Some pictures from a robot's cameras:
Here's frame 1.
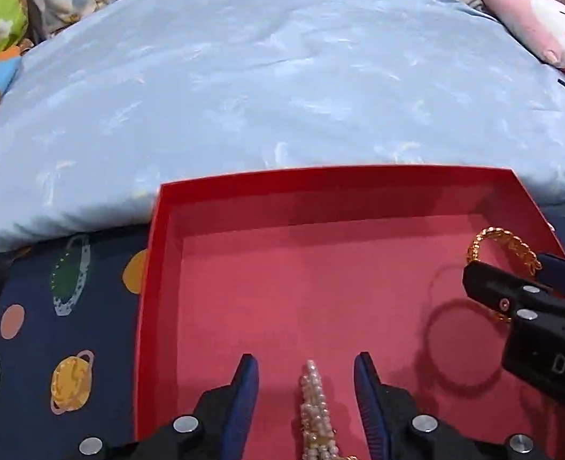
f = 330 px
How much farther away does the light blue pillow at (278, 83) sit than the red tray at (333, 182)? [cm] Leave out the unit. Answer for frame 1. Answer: 8.6
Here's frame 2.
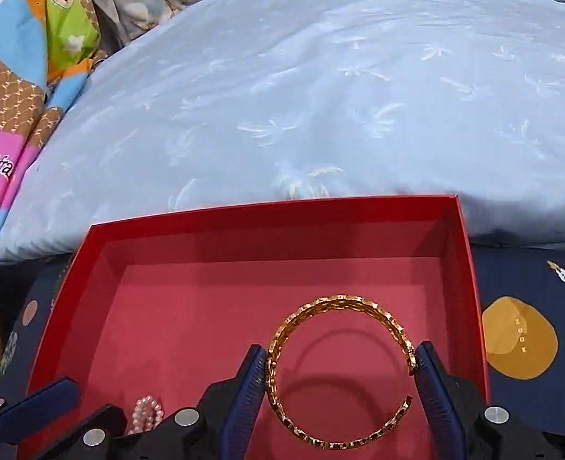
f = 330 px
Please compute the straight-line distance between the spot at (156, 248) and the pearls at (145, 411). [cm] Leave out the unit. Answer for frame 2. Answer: 10.8
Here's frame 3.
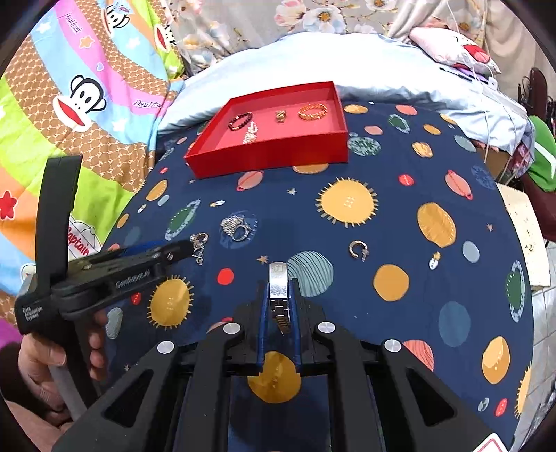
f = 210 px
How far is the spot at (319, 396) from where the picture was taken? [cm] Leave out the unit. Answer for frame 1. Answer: 13.9
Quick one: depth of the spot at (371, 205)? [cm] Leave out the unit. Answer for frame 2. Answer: 16.1
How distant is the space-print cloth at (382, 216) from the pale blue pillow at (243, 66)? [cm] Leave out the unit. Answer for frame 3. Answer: 87.6
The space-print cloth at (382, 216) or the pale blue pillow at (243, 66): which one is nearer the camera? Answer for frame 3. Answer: space-print cloth
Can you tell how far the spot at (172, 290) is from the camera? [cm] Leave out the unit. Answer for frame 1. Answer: 18.1
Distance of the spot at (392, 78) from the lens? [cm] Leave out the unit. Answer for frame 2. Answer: 25.9
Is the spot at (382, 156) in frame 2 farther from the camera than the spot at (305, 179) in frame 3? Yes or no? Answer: No.
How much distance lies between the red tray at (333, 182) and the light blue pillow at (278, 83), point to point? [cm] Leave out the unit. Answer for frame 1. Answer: 14.1
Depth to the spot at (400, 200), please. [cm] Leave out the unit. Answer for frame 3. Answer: 22.1
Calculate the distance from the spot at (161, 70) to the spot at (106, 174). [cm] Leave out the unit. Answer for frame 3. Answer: 56.6
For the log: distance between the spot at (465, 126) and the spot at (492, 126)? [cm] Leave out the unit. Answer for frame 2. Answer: 2.1
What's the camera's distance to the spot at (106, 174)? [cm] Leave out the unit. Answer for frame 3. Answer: 40.2
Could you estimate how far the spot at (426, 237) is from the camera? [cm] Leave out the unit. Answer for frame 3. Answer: 18.8
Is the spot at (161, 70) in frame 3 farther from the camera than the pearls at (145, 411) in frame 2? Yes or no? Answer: Yes.
